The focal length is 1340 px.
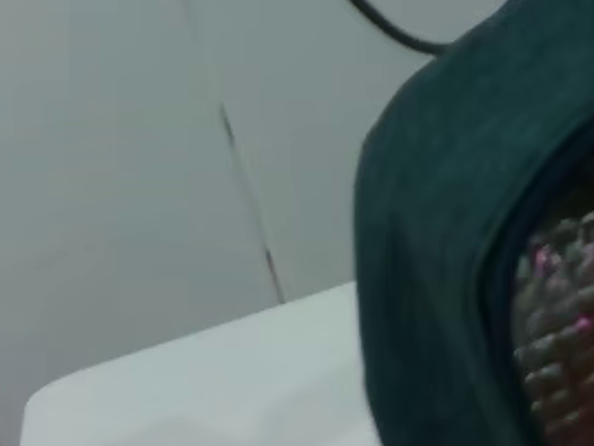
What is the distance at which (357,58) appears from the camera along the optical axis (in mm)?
1347

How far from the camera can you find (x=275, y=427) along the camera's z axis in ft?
1.890

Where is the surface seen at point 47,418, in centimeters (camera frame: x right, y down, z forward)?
(-12.2, 9.6, 65.4)

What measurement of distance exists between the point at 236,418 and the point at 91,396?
107 millimetres

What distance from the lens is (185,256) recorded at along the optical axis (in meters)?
1.405

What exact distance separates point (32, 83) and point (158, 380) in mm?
752

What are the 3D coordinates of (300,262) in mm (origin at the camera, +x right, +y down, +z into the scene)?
(4, 42, 1406)

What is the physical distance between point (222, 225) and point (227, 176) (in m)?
0.053

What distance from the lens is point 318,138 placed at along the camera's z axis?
1.370 metres

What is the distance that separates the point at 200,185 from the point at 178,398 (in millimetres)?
759

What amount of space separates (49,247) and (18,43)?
217mm

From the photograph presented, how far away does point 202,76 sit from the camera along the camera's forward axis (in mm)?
1355

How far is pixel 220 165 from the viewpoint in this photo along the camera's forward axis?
137.8 cm

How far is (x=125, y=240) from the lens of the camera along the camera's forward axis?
1400mm

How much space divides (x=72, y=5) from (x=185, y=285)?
12.37 inches

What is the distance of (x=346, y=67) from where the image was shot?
1.349 meters

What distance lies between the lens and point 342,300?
711 mm

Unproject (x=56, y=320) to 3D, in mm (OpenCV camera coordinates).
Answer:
(-257, 105, 1424)
